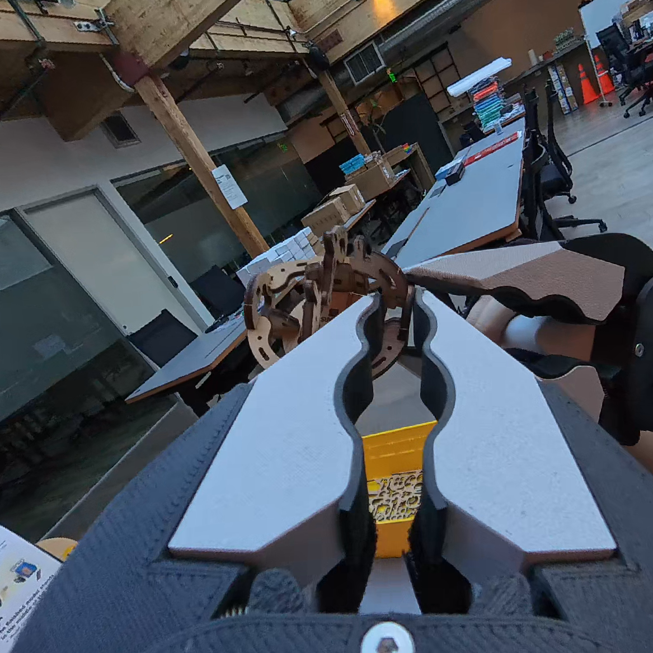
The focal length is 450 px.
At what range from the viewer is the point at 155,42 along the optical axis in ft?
14.85

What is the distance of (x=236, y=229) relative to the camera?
525.3 cm

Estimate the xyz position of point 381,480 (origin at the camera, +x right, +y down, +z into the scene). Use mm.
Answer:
(124, 311, 895)

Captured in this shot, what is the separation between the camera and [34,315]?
183.57 inches

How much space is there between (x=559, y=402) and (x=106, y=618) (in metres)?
0.08

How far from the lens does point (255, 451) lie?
0.08 metres

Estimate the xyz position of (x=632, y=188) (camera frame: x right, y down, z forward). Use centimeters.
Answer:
(253.1, -113.4, 331.2)

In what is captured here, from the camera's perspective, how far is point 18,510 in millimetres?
4658

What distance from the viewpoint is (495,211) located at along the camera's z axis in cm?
183.8

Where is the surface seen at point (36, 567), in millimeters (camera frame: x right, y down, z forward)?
(-370, 321, 671)

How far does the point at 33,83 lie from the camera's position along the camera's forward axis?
4.11m

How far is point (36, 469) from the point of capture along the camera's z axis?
424.9 cm

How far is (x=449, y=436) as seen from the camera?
0.259 feet
